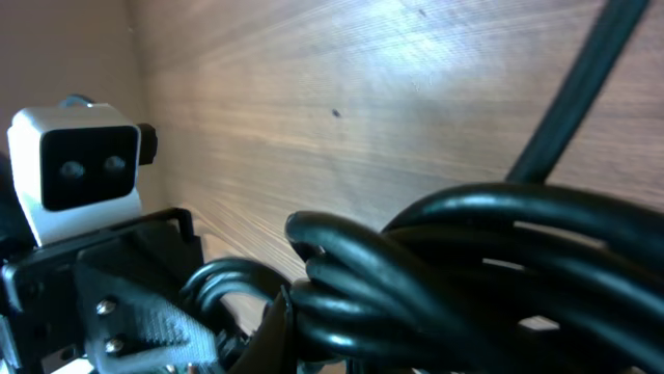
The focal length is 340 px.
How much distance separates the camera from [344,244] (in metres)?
0.081

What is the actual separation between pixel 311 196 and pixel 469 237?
0.329 m

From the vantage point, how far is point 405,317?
0.072 meters

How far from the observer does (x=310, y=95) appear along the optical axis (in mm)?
361

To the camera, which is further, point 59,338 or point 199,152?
point 199,152

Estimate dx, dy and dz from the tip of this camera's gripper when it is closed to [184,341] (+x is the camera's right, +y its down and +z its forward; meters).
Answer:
(-0.061, 0.031, 0.048)

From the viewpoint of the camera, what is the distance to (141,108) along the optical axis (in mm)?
767

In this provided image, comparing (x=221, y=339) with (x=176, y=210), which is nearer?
(x=221, y=339)

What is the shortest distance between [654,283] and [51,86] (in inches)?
34.37

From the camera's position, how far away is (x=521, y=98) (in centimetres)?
21.6

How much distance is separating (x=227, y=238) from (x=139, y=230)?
1.512 feet

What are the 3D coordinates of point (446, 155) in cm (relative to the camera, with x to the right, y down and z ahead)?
(9.3, -2.4, 26.4)

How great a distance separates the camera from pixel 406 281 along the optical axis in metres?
0.072

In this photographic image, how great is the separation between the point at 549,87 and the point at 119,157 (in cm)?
24.7

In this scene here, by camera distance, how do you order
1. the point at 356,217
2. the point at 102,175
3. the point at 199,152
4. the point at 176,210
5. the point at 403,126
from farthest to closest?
the point at 199,152 → the point at 356,217 → the point at 403,126 → the point at 176,210 → the point at 102,175

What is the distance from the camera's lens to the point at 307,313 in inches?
3.16

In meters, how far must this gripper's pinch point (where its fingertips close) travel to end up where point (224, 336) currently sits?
0.071

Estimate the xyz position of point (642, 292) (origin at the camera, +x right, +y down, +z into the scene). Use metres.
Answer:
(0.057, 0.019, 0.061)

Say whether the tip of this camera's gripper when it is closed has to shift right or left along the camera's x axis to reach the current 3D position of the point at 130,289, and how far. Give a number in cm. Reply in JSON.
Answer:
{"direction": "left", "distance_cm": 8.7}

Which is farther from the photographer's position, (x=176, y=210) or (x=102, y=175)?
(x=176, y=210)

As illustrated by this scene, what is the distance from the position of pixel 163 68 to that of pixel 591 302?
0.735 meters

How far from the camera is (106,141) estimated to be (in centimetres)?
15.9

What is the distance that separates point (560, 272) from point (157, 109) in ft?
2.654

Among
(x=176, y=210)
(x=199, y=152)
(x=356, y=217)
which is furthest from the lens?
(x=199, y=152)

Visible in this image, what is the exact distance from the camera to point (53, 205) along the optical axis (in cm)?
15.2

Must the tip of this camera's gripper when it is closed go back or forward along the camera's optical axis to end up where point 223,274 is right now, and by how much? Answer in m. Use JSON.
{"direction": "forward", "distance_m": 0.043}

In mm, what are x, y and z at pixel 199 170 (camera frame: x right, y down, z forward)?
(-246, -29, 642)
